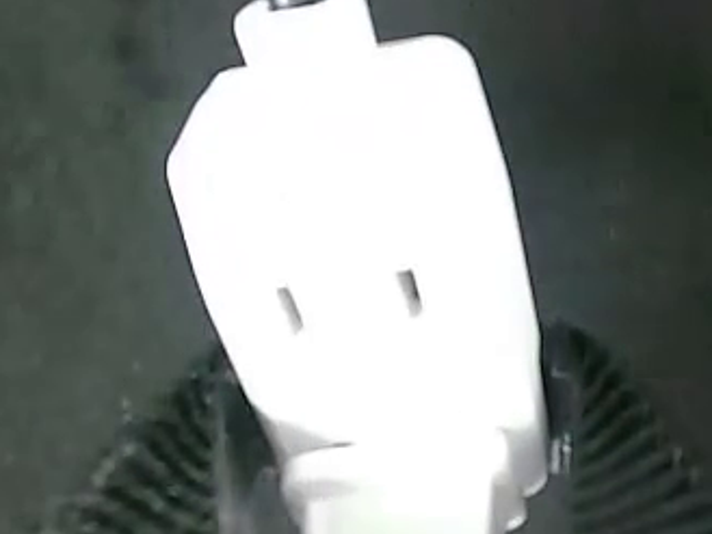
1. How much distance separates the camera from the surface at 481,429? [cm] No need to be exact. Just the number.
11
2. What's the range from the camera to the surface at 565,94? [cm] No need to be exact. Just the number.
15
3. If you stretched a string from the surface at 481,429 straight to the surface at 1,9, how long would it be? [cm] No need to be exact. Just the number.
10
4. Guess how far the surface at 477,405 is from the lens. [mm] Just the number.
109
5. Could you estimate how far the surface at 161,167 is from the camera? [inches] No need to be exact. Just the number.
6
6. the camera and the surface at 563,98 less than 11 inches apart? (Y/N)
Y
